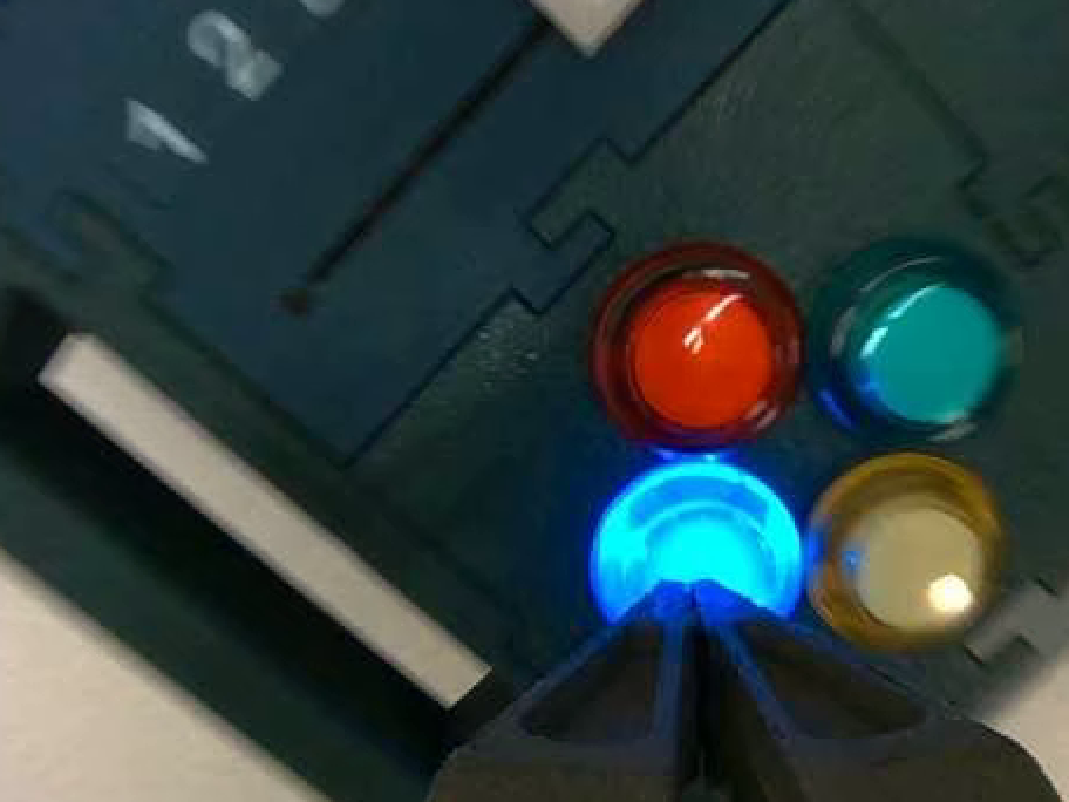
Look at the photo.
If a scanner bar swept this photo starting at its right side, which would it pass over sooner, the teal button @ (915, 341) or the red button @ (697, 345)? the teal button
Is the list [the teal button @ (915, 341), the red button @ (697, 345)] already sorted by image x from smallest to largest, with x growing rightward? no
